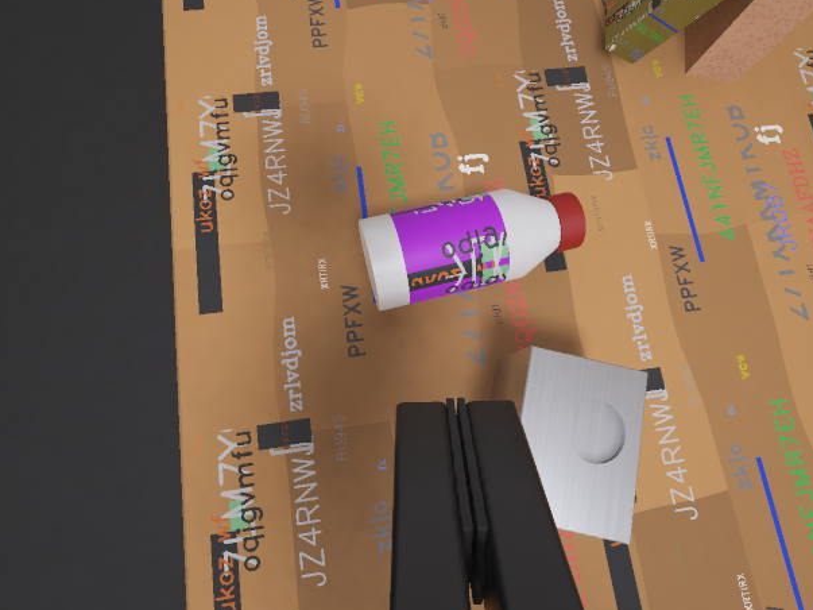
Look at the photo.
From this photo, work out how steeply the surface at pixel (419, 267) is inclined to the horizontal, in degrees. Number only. 32
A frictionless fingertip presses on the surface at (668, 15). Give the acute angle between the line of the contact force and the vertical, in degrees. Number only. 90
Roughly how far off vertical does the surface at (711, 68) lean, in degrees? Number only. 0
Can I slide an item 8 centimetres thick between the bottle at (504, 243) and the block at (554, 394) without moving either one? no
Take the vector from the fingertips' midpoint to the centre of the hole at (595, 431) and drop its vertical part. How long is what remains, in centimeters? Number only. 7
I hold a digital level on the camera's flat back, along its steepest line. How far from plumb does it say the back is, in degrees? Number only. 77
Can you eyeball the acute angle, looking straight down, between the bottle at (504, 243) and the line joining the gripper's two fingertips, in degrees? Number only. 13
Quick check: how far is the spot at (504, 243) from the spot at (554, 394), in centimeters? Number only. 7
